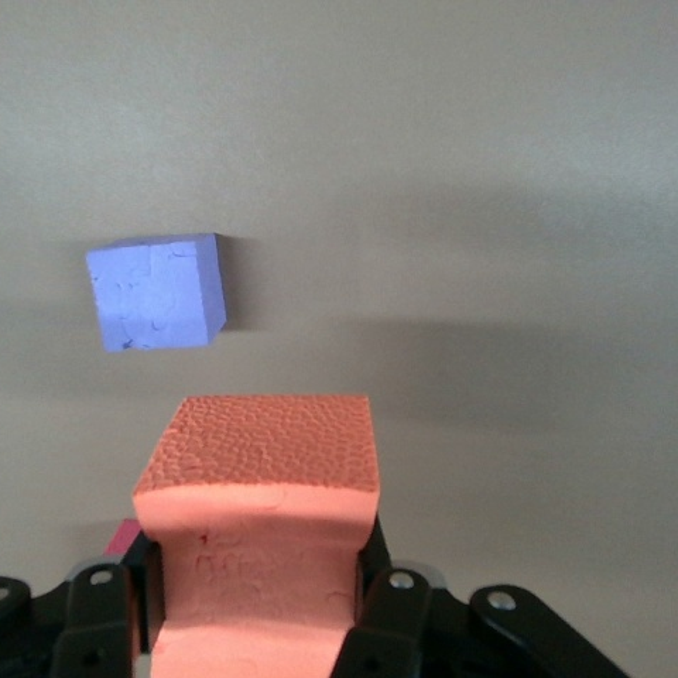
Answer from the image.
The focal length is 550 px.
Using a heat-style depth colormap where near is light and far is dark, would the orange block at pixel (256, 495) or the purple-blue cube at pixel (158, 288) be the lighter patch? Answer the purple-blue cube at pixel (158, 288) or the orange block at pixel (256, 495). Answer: the orange block
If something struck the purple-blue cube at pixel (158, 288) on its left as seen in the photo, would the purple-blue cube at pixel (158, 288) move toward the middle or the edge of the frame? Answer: the middle
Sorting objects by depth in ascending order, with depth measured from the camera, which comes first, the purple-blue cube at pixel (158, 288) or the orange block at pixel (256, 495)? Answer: the orange block
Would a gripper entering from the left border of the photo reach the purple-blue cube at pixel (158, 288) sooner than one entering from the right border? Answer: yes
